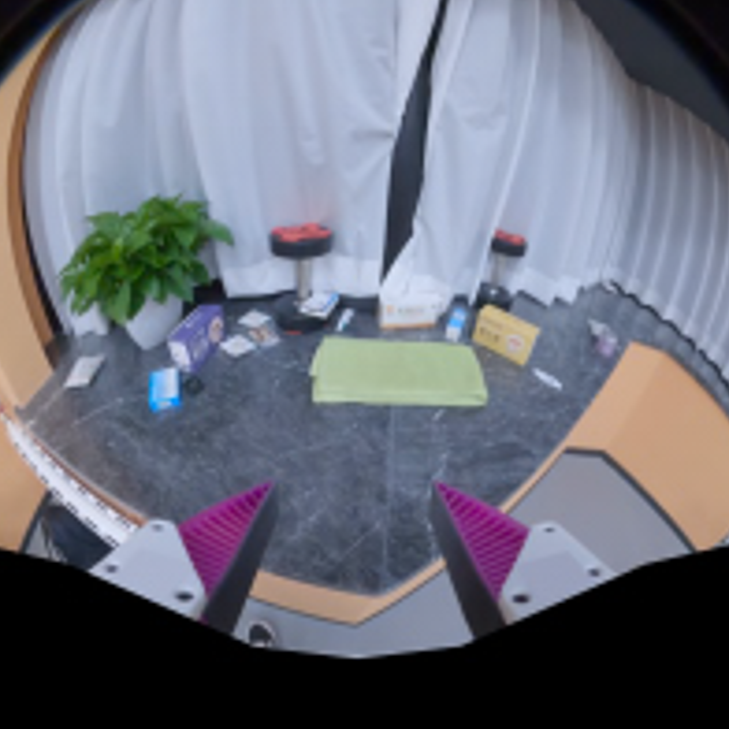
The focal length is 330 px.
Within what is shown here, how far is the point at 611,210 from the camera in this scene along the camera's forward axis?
1.09m

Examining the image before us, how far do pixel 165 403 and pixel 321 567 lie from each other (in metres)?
0.47

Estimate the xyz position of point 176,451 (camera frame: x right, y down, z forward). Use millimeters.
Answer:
(-362, 170, 538)

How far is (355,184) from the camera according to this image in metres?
0.69

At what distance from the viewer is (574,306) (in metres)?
1.18

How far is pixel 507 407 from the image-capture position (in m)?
0.70

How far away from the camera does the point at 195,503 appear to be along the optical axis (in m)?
0.46

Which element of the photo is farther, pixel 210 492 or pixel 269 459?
pixel 269 459

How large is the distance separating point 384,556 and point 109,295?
777mm

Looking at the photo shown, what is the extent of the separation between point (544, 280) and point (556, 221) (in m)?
0.24

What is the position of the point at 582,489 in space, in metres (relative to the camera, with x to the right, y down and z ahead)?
(1.275, 0.726, 1.475)

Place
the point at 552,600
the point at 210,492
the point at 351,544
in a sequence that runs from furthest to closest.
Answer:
1. the point at 210,492
2. the point at 351,544
3. the point at 552,600

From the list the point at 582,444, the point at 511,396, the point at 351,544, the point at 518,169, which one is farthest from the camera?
the point at 582,444

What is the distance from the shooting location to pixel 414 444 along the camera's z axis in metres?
0.61

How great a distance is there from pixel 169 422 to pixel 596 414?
6.764 ft

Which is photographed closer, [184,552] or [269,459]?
[184,552]

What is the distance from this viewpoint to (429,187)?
0.74 metres

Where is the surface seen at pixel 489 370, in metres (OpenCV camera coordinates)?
(0.322, 0.014, 0.801)

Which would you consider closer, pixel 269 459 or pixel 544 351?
pixel 269 459

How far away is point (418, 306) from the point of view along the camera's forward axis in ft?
2.95

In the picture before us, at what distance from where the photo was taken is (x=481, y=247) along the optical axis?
909mm

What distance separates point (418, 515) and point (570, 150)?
46.57 inches

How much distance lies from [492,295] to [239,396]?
0.87 meters
